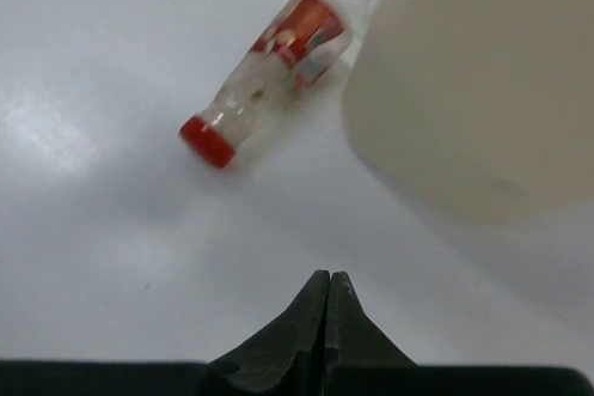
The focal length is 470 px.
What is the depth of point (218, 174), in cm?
35.8
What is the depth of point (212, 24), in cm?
38.3
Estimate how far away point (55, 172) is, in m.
0.330
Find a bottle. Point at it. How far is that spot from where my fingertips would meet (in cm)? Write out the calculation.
Where the fingertips would meet: pixel (330, 282), depth ~ 14.9 cm
Bottle: pixel (307, 36), depth ~ 33.2 cm
Forward = object depth - fingertip depth = 33.2 - 14.9 = 18.3 cm
Right of the fingertips ~ -2.3 cm
Down from the fingertips ~ -15.0 cm
Total distance = sqrt(forward**2 + right**2 + down**2) = sqrt(18.3**2 + (-2.3)**2 + (-15.0)**2) = 23.8 cm
